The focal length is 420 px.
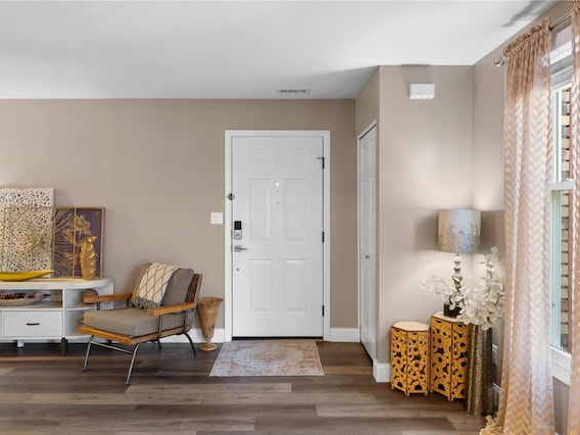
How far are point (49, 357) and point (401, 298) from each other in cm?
311

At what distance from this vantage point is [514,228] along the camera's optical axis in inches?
95.7

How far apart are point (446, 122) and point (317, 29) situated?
1.28 metres

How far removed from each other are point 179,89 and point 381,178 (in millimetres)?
2014

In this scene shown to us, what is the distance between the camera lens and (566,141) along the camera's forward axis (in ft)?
7.87

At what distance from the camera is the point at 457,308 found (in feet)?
9.78

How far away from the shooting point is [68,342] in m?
4.13

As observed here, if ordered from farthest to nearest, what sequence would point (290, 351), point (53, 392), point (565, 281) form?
1. point (290, 351)
2. point (53, 392)
3. point (565, 281)

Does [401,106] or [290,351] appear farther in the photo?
[290,351]

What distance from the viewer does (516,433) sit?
233 centimetres

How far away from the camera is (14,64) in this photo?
3175 mm

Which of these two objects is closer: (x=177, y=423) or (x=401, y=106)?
(x=177, y=423)

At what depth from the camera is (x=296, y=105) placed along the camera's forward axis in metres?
4.20

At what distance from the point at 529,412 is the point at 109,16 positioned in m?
3.19

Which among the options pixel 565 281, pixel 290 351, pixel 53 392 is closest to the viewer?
pixel 565 281

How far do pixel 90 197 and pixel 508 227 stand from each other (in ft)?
12.0

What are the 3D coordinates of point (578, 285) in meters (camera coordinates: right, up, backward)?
(1.29, -0.30, -1.92)

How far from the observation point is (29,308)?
3.78 m

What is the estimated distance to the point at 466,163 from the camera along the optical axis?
10.6 ft

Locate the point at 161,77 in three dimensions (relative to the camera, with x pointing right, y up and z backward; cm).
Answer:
(-107, 117, -349)

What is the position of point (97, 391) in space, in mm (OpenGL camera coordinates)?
(-1397, -1263, -3022)

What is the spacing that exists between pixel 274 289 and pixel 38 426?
7.40ft

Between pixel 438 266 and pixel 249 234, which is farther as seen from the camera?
pixel 249 234
